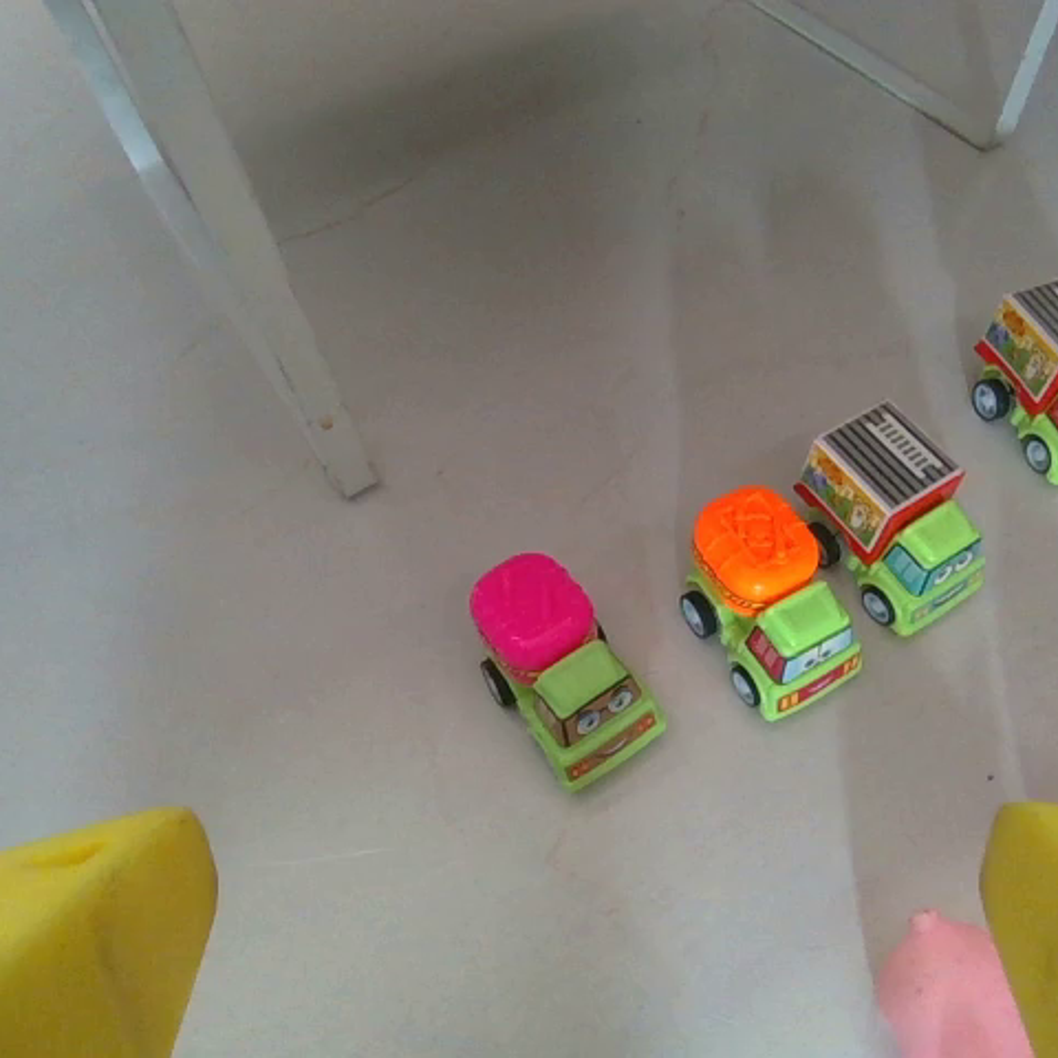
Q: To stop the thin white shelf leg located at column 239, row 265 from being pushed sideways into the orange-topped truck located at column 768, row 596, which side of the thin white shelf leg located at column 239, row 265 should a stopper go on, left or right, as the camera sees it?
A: right
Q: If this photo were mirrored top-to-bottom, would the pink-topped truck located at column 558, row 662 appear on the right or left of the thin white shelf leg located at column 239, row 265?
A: right
